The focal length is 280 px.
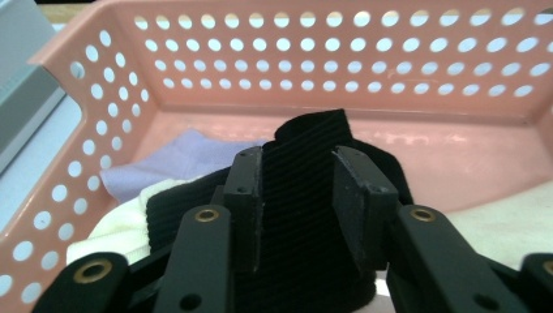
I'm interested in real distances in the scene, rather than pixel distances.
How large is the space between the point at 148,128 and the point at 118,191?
0.223 feet

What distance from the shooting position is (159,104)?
0.737 ft

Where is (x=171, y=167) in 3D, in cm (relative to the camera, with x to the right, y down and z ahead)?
(-6.6, 0.7, 18.1)

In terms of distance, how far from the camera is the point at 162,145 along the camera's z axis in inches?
8.09

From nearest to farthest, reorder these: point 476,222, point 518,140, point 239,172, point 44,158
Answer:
1. point 239,172
2. point 476,222
3. point 518,140
4. point 44,158

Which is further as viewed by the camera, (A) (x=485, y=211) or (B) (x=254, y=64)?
(B) (x=254, y=64)

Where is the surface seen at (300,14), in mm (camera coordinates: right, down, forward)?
(14, -80, 161)

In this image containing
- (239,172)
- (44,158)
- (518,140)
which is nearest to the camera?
(239,172)

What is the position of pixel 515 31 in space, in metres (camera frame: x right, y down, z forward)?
(0.128, -0.066, 0.150)

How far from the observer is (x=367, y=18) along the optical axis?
15.7cm

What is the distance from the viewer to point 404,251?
63 millimetres

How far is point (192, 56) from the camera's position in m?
0.192

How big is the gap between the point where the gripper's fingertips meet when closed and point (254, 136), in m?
0.097

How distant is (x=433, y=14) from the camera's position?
0.492ft

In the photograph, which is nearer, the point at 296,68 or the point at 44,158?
the point at 296,68

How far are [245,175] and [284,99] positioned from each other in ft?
0.449

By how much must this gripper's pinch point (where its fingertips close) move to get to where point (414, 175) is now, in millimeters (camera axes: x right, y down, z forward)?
(76, 5, 60)

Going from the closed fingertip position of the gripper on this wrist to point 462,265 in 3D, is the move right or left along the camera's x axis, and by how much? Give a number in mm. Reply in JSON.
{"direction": "right", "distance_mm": 27}

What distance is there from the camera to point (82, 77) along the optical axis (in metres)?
0.160

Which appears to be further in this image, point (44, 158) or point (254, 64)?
point (44, 158)

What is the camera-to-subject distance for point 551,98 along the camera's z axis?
0.172 m

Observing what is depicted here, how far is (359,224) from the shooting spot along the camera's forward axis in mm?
78

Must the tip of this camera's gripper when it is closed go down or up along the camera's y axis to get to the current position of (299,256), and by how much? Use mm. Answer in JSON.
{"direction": "down", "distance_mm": 28}

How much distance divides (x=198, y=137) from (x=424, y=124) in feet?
0.504

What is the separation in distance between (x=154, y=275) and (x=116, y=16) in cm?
17.6

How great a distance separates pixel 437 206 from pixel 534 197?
0.146ft

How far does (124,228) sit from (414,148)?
0.564 ft
